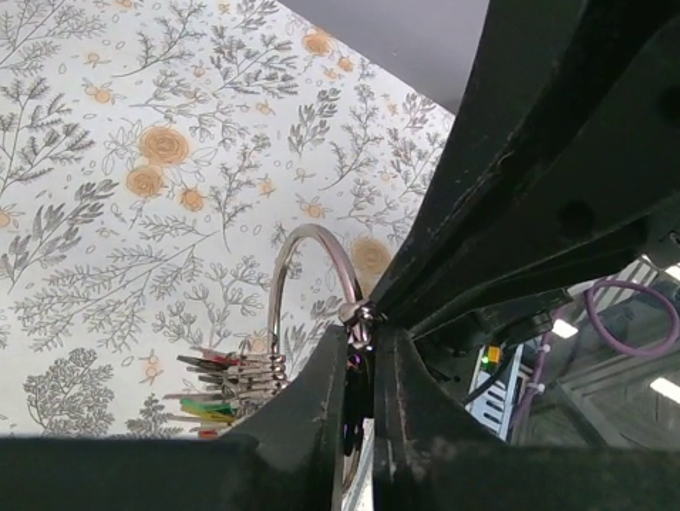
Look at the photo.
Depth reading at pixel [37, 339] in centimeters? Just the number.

37.8

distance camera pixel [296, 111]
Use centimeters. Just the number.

55.5

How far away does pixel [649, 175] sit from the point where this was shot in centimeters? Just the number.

8.4

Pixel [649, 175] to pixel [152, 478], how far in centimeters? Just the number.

8.3

